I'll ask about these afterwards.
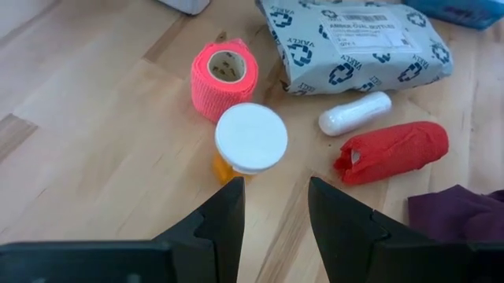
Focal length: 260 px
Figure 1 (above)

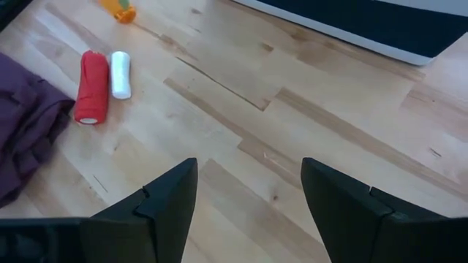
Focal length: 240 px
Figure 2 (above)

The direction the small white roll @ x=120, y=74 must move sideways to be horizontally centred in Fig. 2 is right.
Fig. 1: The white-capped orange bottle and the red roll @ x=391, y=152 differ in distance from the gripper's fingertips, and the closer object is the white-capped orange bottle.
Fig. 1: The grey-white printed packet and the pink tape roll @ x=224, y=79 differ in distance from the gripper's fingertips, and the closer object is the pink tape roll.
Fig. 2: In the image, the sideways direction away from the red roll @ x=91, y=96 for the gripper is right.
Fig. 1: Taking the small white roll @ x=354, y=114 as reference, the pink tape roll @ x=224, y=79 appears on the left side in the photo.
